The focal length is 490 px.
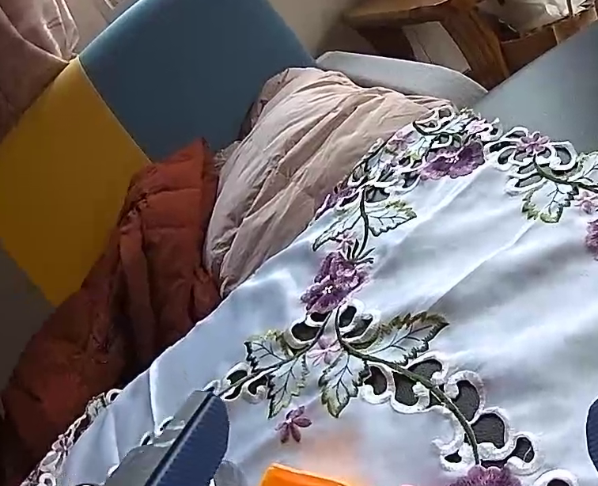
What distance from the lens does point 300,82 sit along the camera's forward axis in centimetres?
79.7

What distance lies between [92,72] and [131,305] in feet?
1.638

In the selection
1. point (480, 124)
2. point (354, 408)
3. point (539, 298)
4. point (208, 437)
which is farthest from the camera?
point (480, 124)

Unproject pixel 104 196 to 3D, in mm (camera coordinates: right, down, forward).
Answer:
(-394, -92, 918)

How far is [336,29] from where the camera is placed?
3.871 ft

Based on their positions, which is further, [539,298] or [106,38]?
[106,38]

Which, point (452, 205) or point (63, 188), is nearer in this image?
point (452, 205)

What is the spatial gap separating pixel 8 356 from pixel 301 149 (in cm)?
87.4

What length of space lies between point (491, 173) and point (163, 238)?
48.3 cm

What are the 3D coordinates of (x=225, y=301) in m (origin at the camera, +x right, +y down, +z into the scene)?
(-0.073, 0.057, 0.477)

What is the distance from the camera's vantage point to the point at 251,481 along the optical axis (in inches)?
11.53

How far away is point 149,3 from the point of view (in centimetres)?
87.4

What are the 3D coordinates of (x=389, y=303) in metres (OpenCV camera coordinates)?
(0.062, 0.042, 0.327)

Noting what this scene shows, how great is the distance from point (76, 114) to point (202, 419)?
944mm

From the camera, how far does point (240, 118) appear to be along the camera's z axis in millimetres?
923

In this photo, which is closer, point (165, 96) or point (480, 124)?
point (480, 124)

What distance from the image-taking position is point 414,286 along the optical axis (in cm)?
32.4

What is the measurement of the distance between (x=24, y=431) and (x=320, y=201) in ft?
2.184

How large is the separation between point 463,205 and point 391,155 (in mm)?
152

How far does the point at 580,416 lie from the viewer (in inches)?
7.33

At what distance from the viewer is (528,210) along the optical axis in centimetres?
30.4

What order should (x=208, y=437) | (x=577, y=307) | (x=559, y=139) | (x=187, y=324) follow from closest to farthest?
(x=208, y=437), (x=577, y=307), (x=559, y=139), (x=187, y=324)

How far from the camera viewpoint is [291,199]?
562mm
